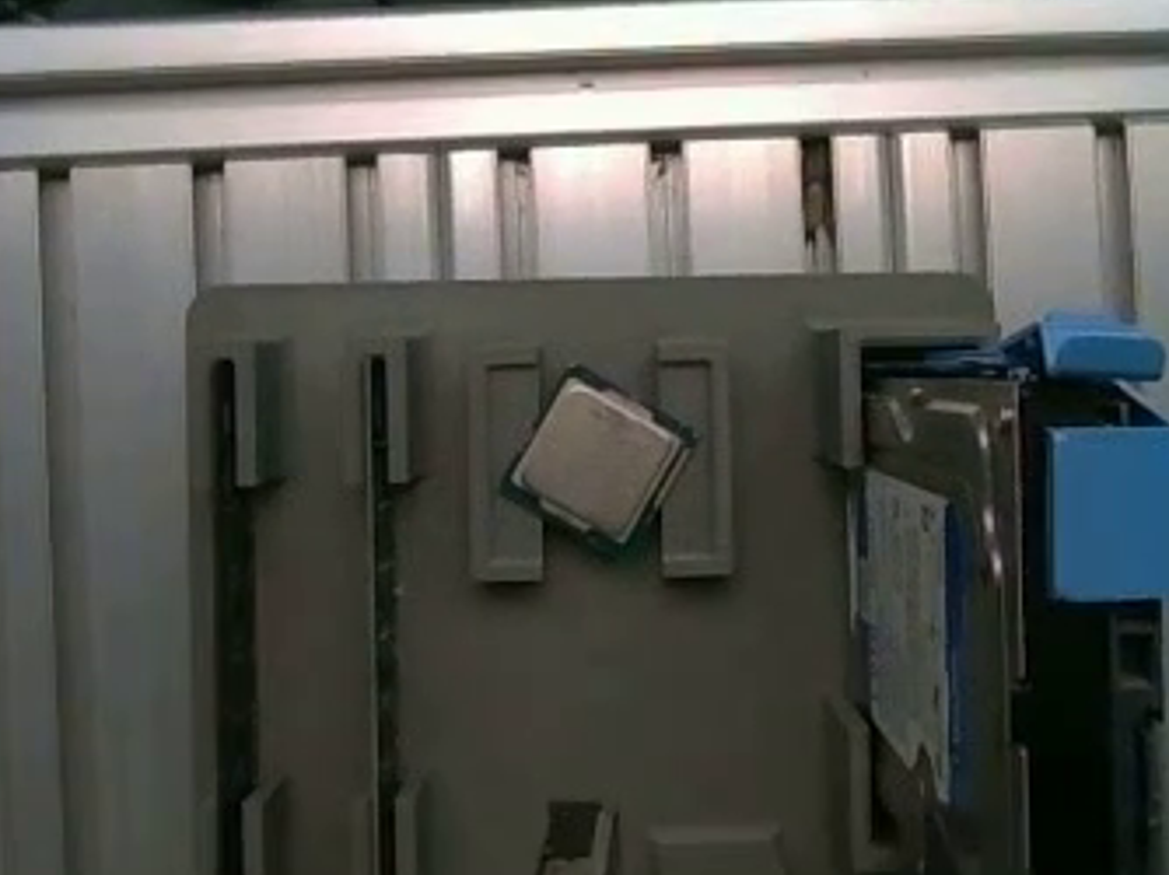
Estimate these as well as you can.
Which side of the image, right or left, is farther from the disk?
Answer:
Left.
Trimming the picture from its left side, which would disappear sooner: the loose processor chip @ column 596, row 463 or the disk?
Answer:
The loose processor chip.
